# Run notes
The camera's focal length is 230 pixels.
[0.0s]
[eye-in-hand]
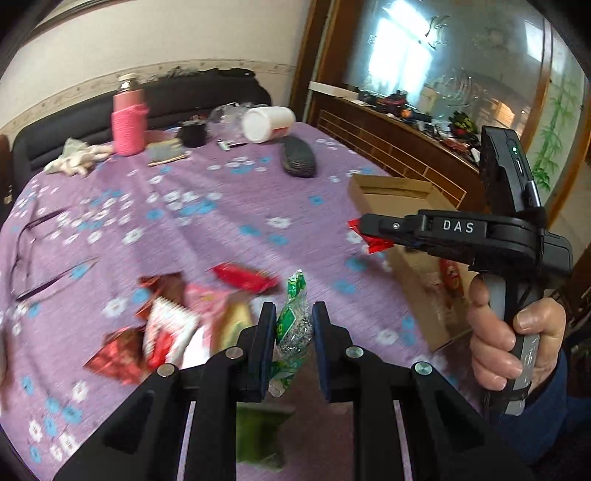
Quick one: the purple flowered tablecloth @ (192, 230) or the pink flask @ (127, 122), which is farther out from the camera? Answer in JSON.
{"value": "pink flask"}

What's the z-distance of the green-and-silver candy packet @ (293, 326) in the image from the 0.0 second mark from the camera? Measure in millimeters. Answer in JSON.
{"value_mm": 105}

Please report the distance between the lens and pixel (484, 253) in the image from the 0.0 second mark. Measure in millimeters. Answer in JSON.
{"value_mm": 104}

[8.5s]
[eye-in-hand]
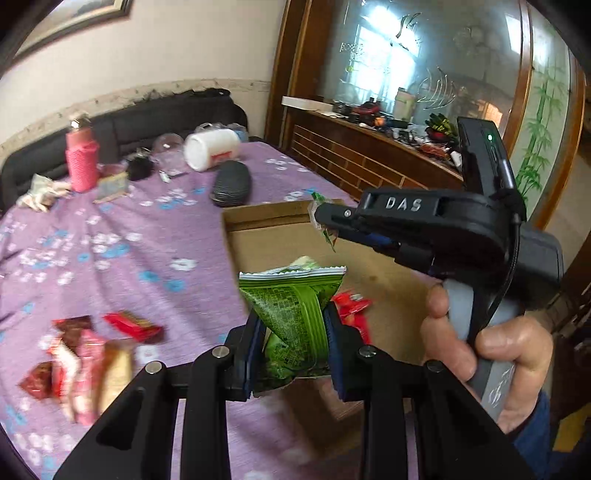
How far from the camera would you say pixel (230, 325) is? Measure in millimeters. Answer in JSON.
{"value_mm": 211}

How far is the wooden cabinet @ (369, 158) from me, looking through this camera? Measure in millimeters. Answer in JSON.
{"value_mm": 905}

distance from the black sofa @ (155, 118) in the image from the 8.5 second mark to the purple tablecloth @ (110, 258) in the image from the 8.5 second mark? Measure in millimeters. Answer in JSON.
{"value_mm": 1273}

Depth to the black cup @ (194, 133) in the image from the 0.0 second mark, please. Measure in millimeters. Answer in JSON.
{"value_mm": 415}

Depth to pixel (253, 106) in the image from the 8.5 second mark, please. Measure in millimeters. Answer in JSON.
{"value_mm": 1541}

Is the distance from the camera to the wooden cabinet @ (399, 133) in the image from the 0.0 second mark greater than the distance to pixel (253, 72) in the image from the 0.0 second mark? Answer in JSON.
{"value": false}

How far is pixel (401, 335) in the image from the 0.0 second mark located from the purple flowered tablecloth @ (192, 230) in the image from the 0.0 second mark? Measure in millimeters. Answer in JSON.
{"value_mm": 263}

